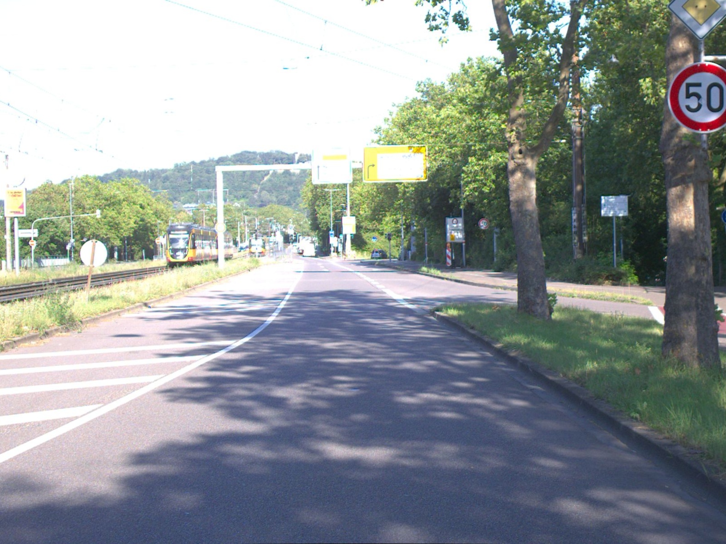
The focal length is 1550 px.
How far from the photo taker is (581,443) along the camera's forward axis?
12.4m

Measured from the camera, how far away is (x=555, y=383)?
17.0 metres

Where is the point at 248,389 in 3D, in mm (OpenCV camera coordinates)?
(-1252, 1275, 17034)

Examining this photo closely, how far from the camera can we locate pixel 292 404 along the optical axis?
15.3 meters

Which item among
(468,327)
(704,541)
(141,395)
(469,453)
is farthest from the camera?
(468,327)

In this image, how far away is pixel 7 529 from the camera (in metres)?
8.44

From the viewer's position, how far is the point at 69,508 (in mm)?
9171

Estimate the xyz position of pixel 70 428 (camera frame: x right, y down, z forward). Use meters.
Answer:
(-2.49, 1.32, 13.23)

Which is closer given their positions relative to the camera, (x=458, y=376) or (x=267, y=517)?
(x=267, y=517)

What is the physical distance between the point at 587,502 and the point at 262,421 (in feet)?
16.1

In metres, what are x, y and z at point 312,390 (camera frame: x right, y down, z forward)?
(-0.55, 1.29, 17.00)

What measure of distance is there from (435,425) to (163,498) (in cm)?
447

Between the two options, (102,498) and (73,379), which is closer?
(102,498)

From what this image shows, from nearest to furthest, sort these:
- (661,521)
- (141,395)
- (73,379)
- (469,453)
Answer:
(661,521) < (469,453) < (141,395) < (73,379)

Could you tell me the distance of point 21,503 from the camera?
932cm

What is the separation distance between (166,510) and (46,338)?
1595 centimetres

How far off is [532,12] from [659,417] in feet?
45.6

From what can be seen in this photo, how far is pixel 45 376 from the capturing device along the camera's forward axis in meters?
18.6

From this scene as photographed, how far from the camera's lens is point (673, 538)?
838 centimetres

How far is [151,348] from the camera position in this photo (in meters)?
23.8

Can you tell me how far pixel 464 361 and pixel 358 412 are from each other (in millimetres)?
6539

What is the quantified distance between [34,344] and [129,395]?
25.4ft

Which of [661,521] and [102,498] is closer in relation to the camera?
[661,521]
